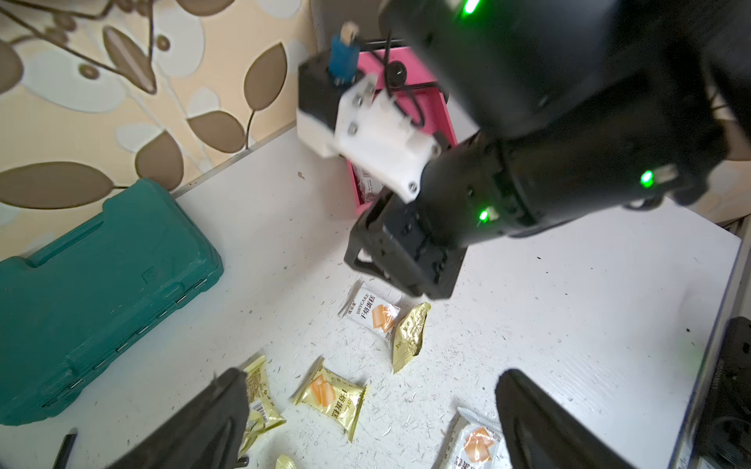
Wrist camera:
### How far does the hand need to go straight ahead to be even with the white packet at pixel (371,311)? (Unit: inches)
7.8 inches

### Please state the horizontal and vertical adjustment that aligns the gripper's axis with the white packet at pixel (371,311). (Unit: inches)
left by 0.1 inches / down by 5.9 inches

